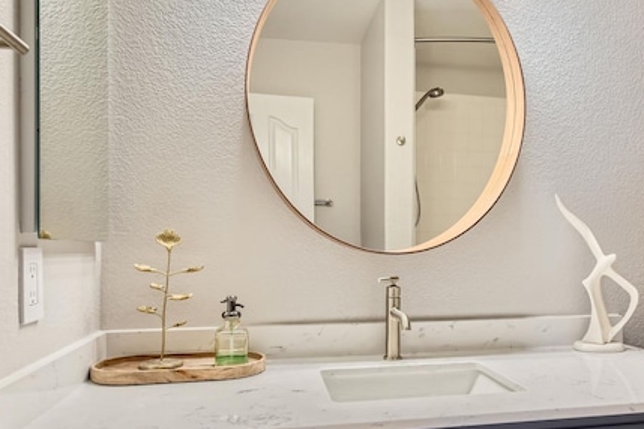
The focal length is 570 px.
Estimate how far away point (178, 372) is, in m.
1.22
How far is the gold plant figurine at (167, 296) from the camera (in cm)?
132.2
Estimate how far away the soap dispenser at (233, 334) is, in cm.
129.9
